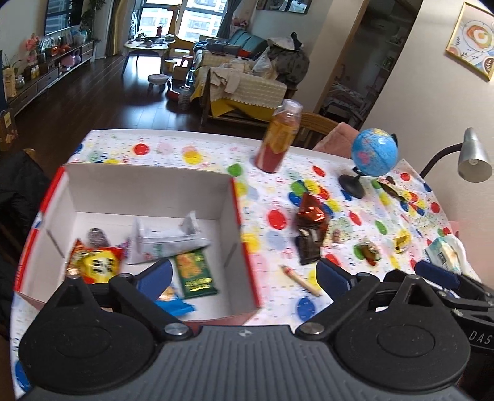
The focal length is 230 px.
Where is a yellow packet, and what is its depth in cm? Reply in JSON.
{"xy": [96, 265], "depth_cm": 23.7}
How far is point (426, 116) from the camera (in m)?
0.813
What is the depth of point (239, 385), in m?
0.040
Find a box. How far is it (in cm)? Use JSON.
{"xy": [235, 216], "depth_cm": 31.4}
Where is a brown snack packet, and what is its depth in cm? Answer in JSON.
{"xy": [310, 233], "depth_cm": 41.4}
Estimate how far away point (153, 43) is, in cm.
257.7
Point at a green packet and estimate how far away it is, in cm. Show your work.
Location: (194, 273)
Opposite edges: (179, 279), (210, 270)
Size in pixels = sqrt((210 - 179)**2 + (279 - 270)**2) = 32 px
Physical size ~ 4.7 cm
Distance = focal length * physical size / size in pixels = 230 * 4.7 / 32 = 33.8 cm
